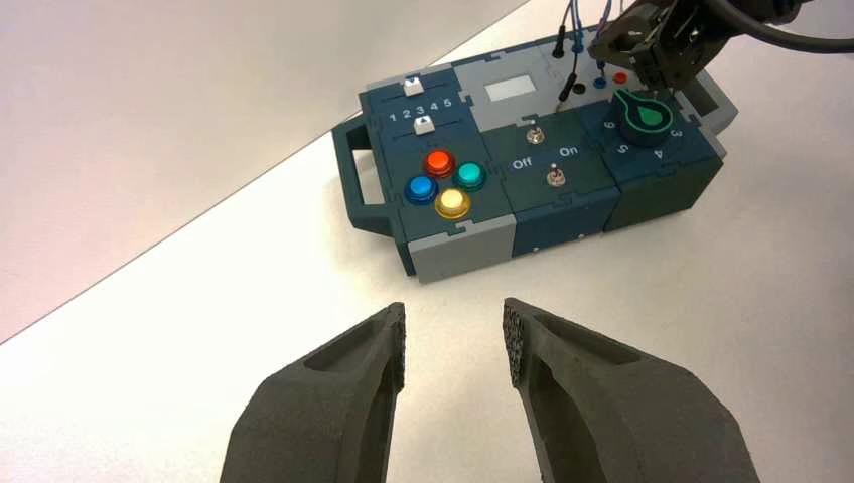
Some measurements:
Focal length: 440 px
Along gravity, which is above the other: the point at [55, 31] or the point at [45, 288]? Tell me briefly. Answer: It's the point at [55, 31].
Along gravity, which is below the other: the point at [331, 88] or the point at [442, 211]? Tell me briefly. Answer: The point at [331, 88] is lower.
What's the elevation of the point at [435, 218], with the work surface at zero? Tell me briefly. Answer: Its height is 87 millimetres.
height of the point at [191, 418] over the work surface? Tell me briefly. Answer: Its height is 0 millimetres.
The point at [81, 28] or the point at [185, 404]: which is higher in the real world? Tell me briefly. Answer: The point at [81, 28] is higher.
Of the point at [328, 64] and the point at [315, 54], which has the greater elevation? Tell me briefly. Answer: The point at [315, 54] is higher.
